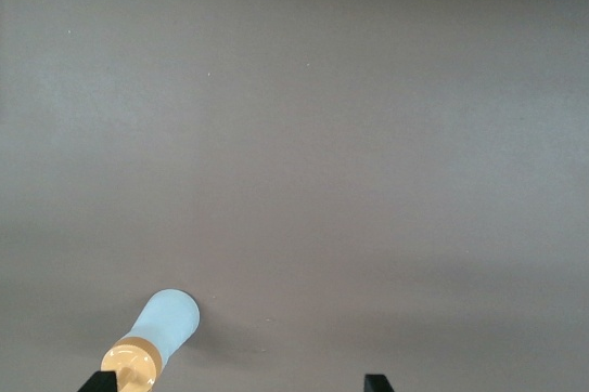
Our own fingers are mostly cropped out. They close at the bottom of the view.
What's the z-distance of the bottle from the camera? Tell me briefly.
Maybe 461 mm.
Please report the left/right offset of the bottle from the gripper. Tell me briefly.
Maybe 99 mm to the left.
